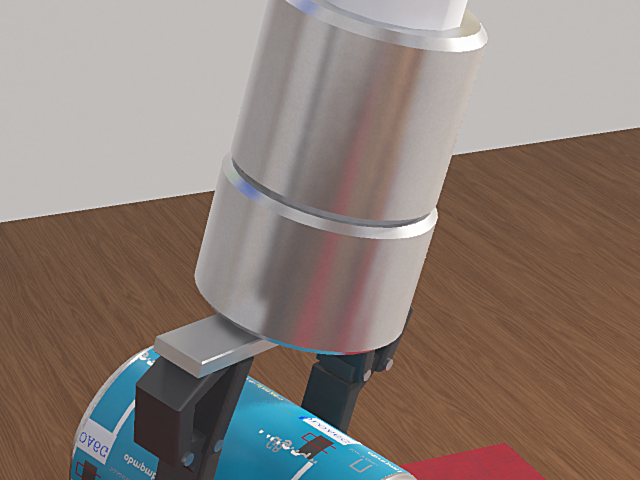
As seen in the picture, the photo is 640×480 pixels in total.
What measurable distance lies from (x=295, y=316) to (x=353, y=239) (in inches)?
1.26

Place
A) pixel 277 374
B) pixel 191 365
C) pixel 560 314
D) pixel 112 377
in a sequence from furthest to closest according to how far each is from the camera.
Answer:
pixel 560 314 → pixel 277 374 → pixel 112 377 → pixel 191 365

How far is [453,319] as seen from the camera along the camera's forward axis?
365.4 centimetres

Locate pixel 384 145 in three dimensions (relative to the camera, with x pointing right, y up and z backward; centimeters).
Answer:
(2.0, 2.9, -49.9)

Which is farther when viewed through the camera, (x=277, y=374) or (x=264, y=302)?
(x=277, y=374)

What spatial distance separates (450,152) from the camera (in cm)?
52.2

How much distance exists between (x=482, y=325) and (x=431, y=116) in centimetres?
314.3

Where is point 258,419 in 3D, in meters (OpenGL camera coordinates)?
(-0.021, -0.062, -0.567)

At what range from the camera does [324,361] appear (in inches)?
23.85

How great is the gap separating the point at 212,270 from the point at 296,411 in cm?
7.3

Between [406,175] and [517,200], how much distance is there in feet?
12.83

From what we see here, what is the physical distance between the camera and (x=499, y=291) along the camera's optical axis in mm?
3799

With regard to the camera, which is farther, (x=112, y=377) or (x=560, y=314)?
(x=560, y=314)

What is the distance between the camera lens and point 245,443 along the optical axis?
22.00 inches

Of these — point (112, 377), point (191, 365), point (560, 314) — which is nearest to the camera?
point (191, 365)

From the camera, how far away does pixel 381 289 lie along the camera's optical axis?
0.52 metres

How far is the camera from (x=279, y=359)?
3.48 metres

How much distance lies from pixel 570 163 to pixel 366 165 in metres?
4.23

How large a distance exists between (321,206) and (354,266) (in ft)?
0.07

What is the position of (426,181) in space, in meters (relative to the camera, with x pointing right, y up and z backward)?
(0.033, 0.018, -0.515)

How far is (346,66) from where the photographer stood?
1.603ft

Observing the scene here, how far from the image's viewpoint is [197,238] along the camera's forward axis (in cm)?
416.9

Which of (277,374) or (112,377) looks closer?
(112,377)
